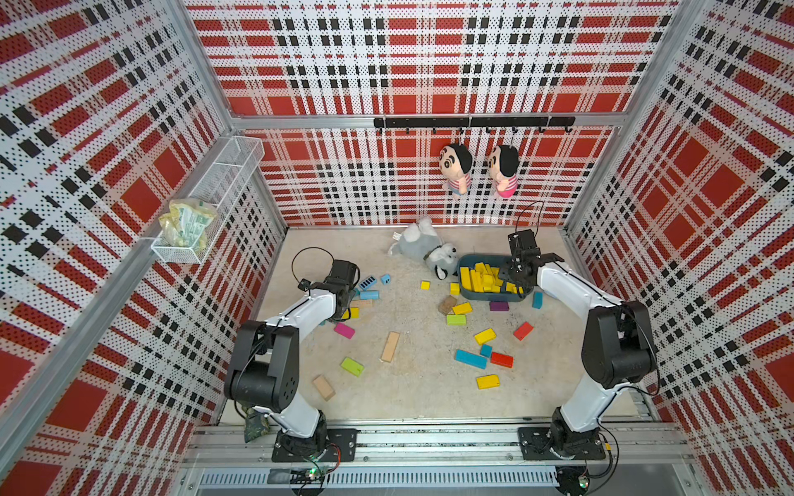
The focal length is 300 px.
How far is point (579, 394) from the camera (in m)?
0.60
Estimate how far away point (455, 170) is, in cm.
93.1
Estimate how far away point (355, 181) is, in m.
1.12
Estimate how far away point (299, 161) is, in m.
1.04
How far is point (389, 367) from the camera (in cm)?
87.9
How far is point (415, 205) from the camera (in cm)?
122.8
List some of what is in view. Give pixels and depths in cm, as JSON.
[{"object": "natural wood cube block", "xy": [323, 385], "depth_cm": 82.5}, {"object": "blue striped block", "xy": [369, 281], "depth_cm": 105.4}, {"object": "yellow block", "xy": [489, 381], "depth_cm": 84.6}, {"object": "long natural wood block", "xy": [388, 355], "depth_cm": 89.2}, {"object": "red rectangular block", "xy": [505, 361], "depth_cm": 88.6}, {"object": "long teal block", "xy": [466, 357], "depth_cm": 89.2}]
